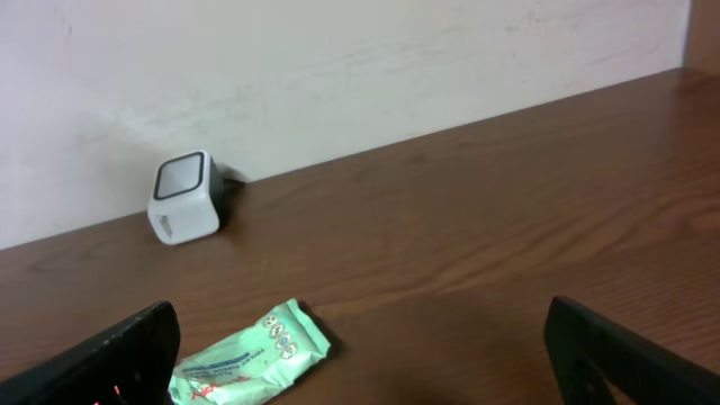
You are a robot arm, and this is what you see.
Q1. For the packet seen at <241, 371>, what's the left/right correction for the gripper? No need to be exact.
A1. Left 9 cm

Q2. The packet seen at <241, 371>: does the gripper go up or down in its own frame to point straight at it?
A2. Down

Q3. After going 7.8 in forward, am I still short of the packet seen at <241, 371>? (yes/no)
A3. No

